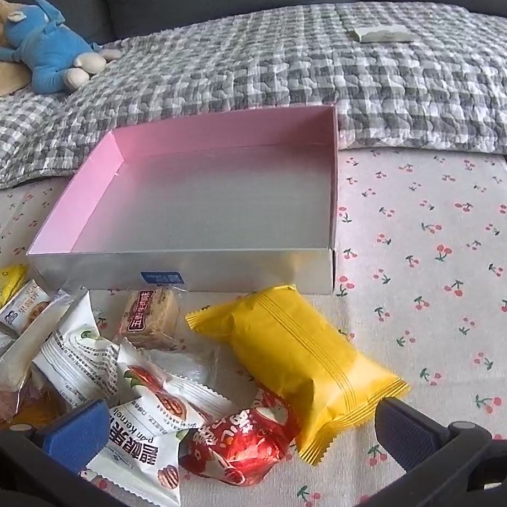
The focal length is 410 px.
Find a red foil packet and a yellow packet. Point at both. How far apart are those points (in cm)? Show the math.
Red foil packet: at (240, 447), depth ~ 20.2 cm
Yellow packet: at (332, 388), depth ~ 20.6 cm
Offset in the image plane ~ 5.6 cm
Depth offset = 20.6 - 20.2 = 0.4 cm
Distance = sqrt(offset in the image plane**2 + depth offset**2) = sqrt(5.6**2 + 0.4**2) = 5.6 cm
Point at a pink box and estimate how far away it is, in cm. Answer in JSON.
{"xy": [216, 201], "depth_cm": 37.1}
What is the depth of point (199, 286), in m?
0.302
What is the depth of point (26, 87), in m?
0.710
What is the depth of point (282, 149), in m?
0.400
